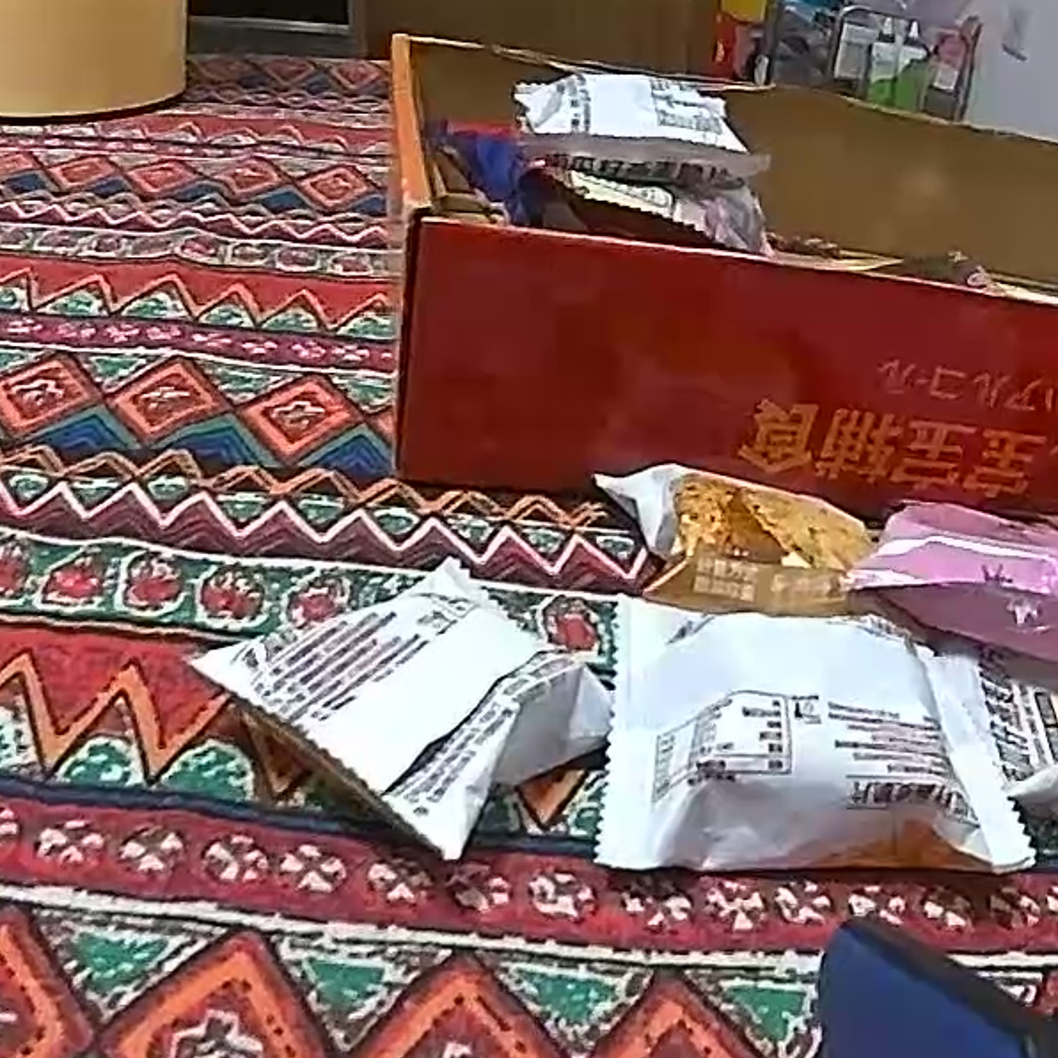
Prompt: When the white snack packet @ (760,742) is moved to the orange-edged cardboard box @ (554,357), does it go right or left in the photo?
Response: left

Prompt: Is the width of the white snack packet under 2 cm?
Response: no

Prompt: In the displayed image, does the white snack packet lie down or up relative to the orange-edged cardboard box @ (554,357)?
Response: down

